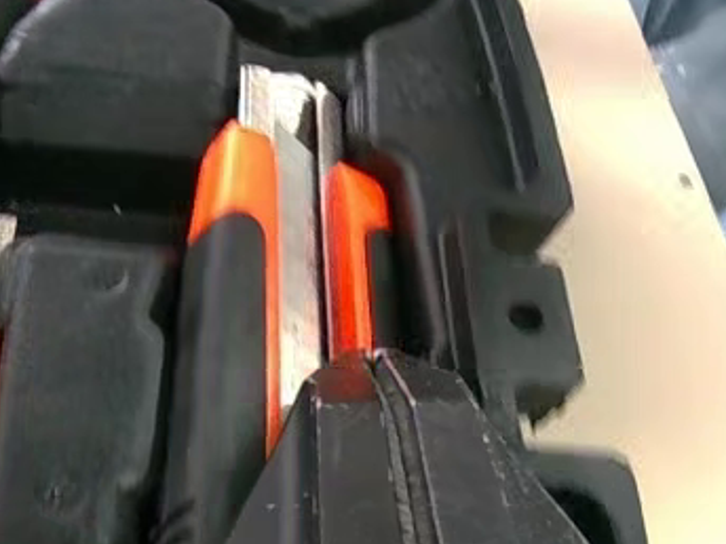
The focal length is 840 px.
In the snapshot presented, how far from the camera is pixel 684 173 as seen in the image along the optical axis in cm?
17.4

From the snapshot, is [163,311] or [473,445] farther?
[163,311]

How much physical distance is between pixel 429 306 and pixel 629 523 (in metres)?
0.037

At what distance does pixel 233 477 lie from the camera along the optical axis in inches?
3.45

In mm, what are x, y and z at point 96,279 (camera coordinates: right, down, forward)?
(-34, 1, 106)

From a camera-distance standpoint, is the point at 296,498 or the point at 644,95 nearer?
the point at 296,498

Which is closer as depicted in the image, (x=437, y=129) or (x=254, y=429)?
(x=254, y=429)

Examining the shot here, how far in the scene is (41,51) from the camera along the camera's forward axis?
126mm

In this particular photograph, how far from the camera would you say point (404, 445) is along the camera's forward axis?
2.81 inches

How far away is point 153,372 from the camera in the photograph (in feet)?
0.326

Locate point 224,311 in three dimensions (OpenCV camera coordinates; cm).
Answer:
(-1.7, 0.5, 10.1)

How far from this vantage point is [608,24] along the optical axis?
0.657 ft

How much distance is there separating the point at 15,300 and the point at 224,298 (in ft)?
0.086

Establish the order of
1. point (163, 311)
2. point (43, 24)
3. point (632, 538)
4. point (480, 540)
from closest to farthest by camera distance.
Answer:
point (480, 540) → point (632, 538) → point (163, 311) → point (43, 24)

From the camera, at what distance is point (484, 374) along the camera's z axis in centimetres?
10.0

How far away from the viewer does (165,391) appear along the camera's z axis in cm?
10.0

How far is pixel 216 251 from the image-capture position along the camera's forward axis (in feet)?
0.351

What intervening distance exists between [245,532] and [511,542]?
0.021 metres

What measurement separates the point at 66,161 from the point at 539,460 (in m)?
0.081

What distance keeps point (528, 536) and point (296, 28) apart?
111 millimetres

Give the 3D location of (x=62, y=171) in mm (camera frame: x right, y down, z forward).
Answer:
(-46, -15, 126)

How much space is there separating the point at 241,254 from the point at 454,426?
1.71 inches

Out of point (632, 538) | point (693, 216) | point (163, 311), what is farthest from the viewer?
point (693, 216)
